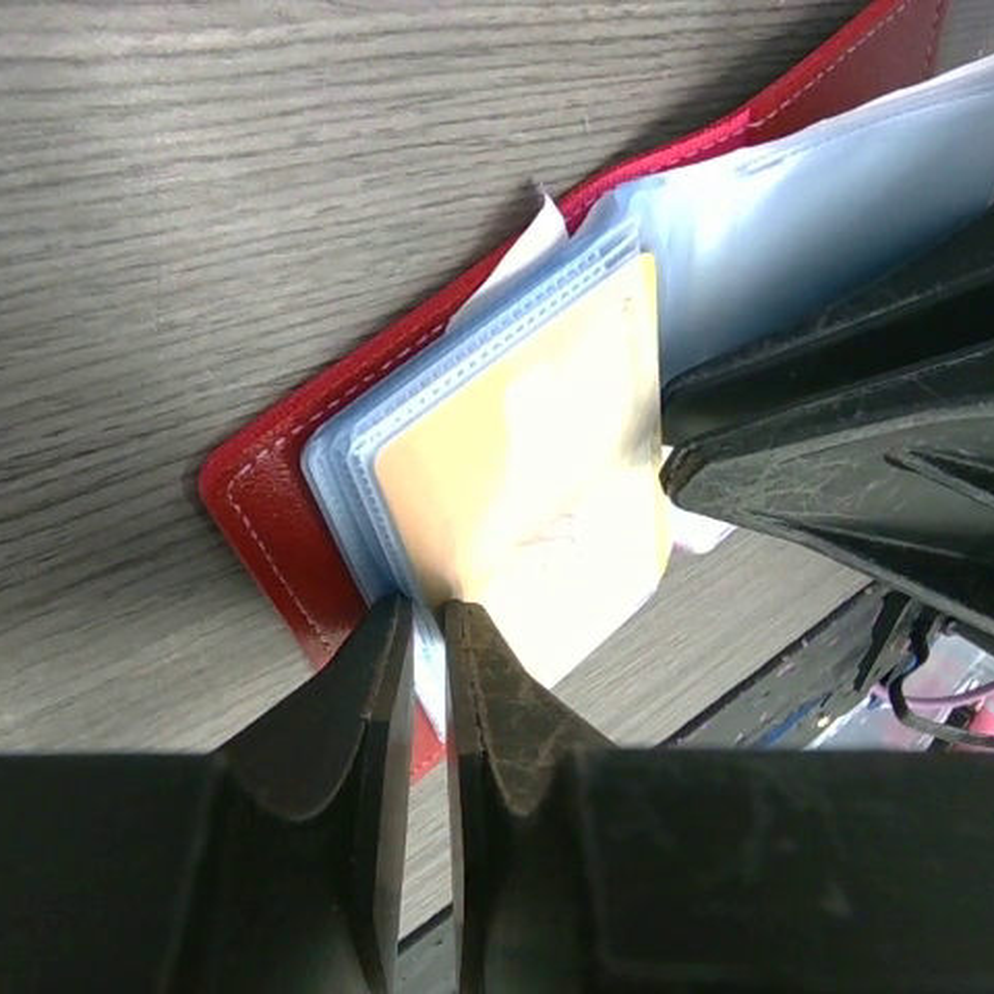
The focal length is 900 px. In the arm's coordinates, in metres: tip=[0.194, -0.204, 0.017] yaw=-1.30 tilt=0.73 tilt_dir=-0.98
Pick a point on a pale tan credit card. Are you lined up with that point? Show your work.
Pale tan credit card: at (514, 475)
Spot straight below the gripper: (389, 583)
Gap right in the image ≈ 0.017 m
Gap up in the image ≈ 0.021 m
Image right, in the arm's axes = (cos(yaw), sin(yaw)) = (cos(-1.30), sin(-1.30)) = (0.267, -0.964)
Image up, in the arm's axes = (-sin(yaw), cos(yaw)) = (0.964, 0.267)
Move = gap right × image right + gap up × image up = 0.017 × (0.267, -0.964) + 0.021 × (0.964, 0.267) = (0.025, -0.011) m
Goal = tip + move = (0.194, -0.204) + (0.025, -0.011) = (0.219, -0.215) m
Distance to move = √(0.025² + (-0.011)²) = 0.027 m
Lined up (within 0.02 m)? 0.027 ≥ 0.02, so no
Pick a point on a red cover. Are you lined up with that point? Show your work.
Red cover: at (874, 61)
Spot straight below the gripper: (389, 583)
Gap right in the image ≈ 0.109 m
Gap up in the image ≈ 0.070 m
Image right, in the arm's axes = (cos(yaw), sin(yaw)) = (cos(-1.30), sin(-1.30)) = (0.267, -0.964)
Image up, in the arm's axes = (-sin(yaw), cos(yaw)) = (0.964, 0.267)
Move = gap right × image right + gap up × image up = 0.109 × (0.267, -0.964) + 0.070 × (0.964, 0.267) = (0.097, -0.086) m
Goal = tip + move = (0.194, -0.204) + (0.097, -0.086) = (0.291, -0.290) m
Distance to move = √(0.097² + (-0.086)²) = 0.130 m
Lined up (within 0.02 m)? 0.130 ≥ 0.02, so no
